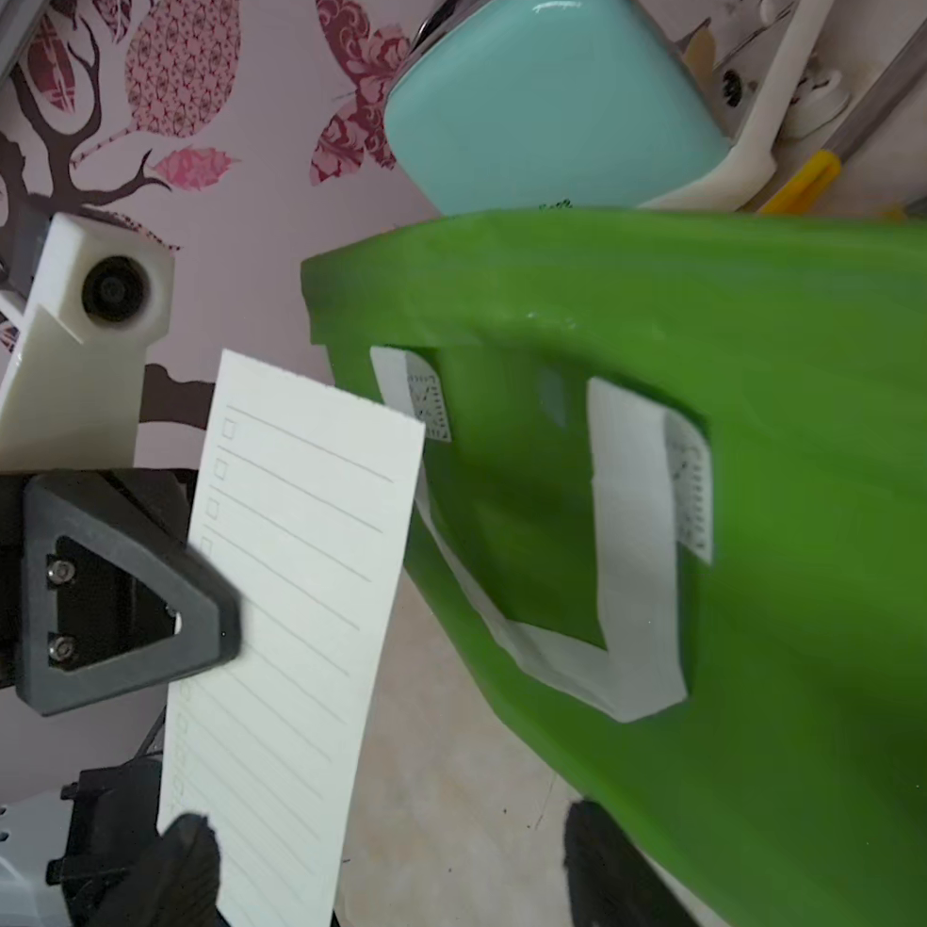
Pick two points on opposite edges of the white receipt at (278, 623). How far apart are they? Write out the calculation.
Real size ≈ 13.6 cm
Edge pixels: (222, 914), (325, 387)
Size in the image = √((325 - 222)² + (914 - 387)²) = 537 px
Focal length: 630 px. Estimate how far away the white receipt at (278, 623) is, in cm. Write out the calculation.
Distance from the camera = focal length × real size / size in the image = 630 × 13.6 / 537 = 16.0 cm
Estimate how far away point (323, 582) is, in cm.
14.3
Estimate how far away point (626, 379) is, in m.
0.143
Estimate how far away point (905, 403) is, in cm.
8.6
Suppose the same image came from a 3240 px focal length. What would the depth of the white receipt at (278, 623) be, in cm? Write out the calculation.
Distance from the camera = focal length × real size / size in the image = 3240 × 13.6 / 537 = 82.1 cm
